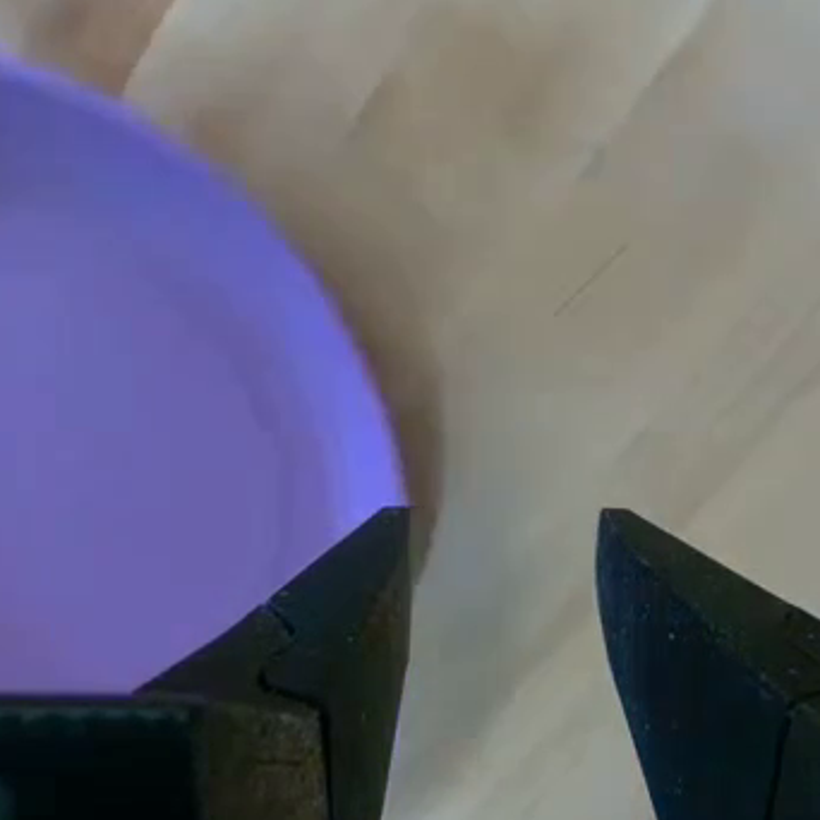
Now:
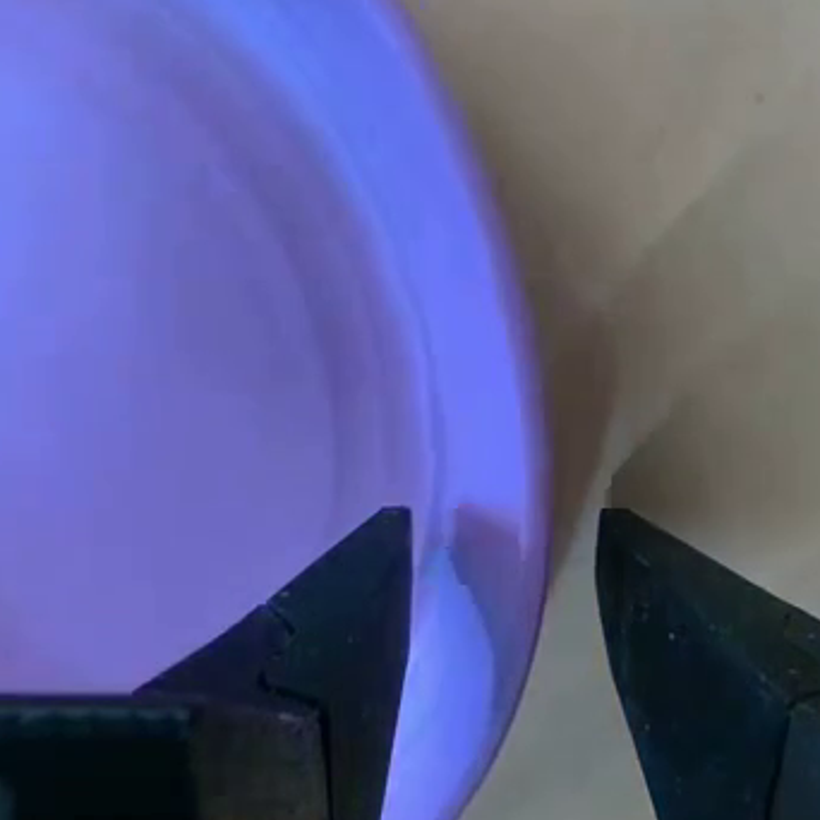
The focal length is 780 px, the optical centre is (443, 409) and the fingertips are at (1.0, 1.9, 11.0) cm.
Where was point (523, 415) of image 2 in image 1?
[388, 457]
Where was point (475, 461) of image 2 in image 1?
[363, 485]
